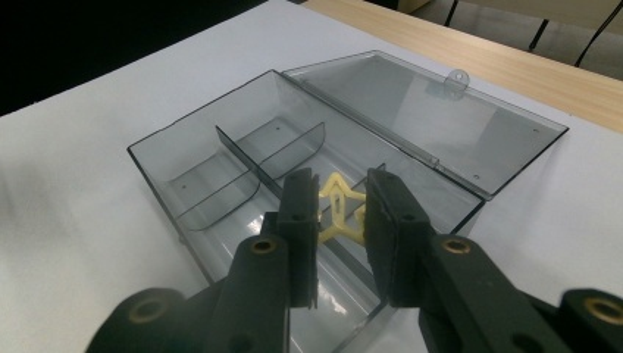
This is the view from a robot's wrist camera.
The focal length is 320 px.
Operator: Give me the depth of pixel (504, 219). Use metres. Round it. Reply in plain English.
Robot: Around 0.19 metres.
Operator: depth of pixel (534, 283)
Use metres. Round it. Reply in plain English.
Robot: The depth is 0.16 metres.
Operator: Estimate depth: pixel (124, 50). Use metres. Round it. Reply in plain English.
Robot: Close to 0.45 metres.
